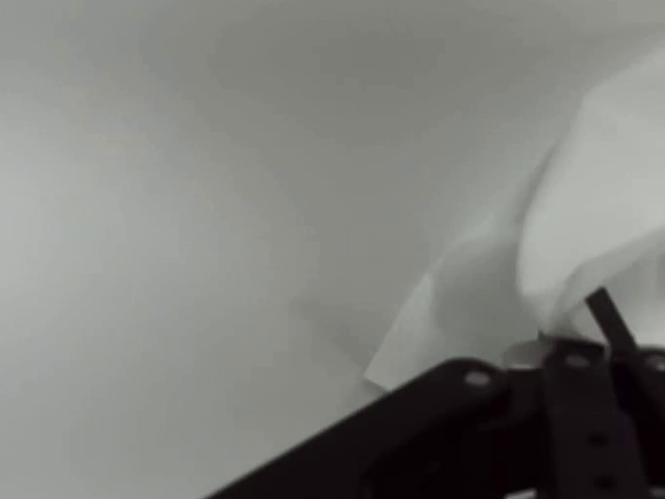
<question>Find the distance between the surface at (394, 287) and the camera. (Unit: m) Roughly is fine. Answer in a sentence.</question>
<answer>The camera is 0.24 m from the surface at (394, 287).</answer>
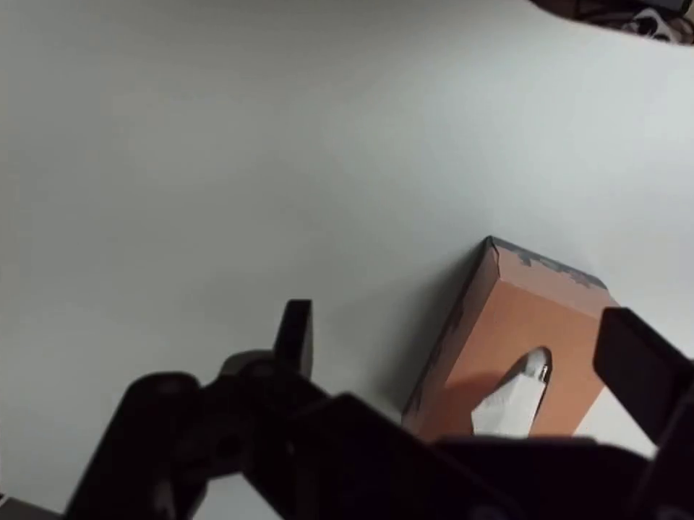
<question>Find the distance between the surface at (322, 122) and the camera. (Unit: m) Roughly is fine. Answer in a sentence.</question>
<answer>The camera is 0.51 m from the surface at (322, 122).</answer>
